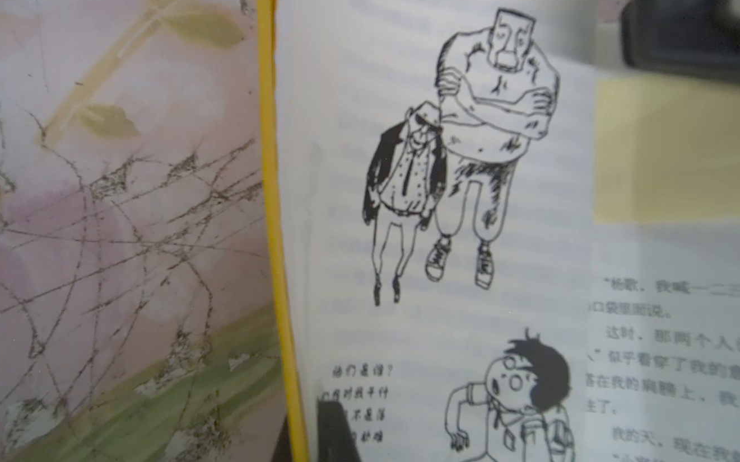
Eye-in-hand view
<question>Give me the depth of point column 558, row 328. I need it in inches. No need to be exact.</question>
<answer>5 in</answer>
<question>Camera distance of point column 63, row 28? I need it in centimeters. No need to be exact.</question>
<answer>12 cm</answer>
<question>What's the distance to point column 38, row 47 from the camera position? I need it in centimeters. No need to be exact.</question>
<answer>12 cm</answer>
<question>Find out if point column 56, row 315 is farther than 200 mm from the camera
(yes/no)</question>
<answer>No</answer>
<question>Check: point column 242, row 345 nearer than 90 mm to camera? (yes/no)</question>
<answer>No</answer>
